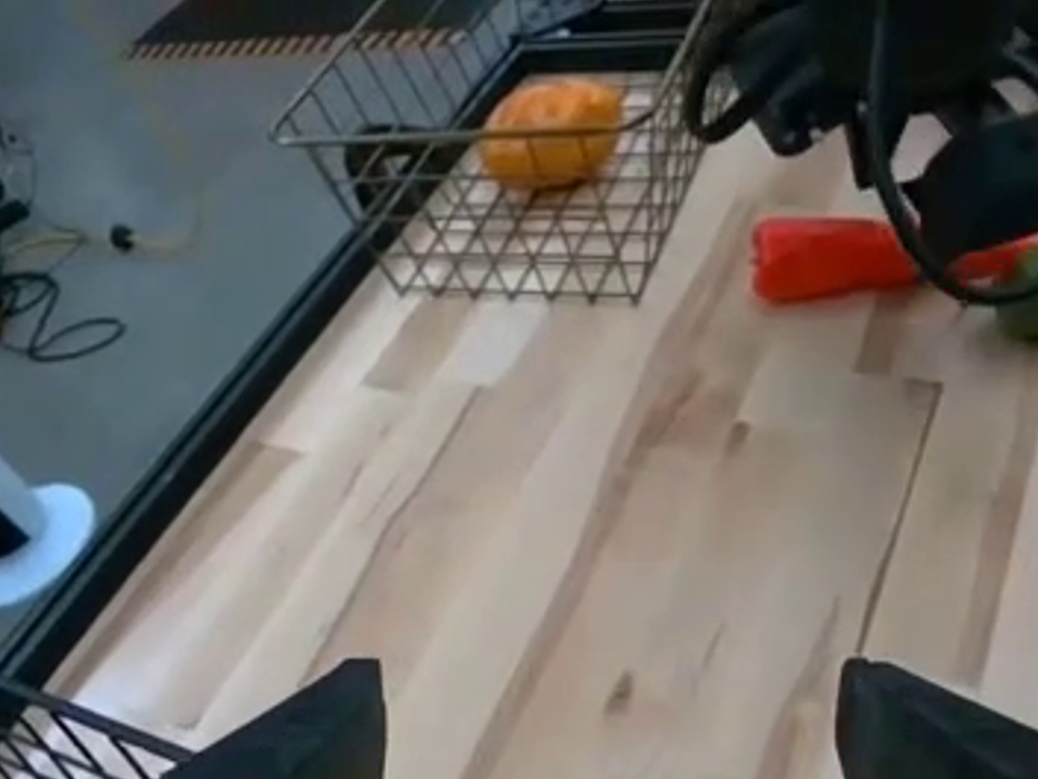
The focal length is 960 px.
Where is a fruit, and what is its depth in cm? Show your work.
Position in the image: (551, 160)
Edge pixels: (549, 80), (549, 186)
Size in the image = 186 - 80 = 106 px
Real size ≈ 6.6 cm
Distance = focal length * real size / size in the image = 960 * 6.6 / 106 = 59.8 cm
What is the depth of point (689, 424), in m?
0.467
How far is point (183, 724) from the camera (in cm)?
43.2
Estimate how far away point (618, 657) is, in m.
0.396
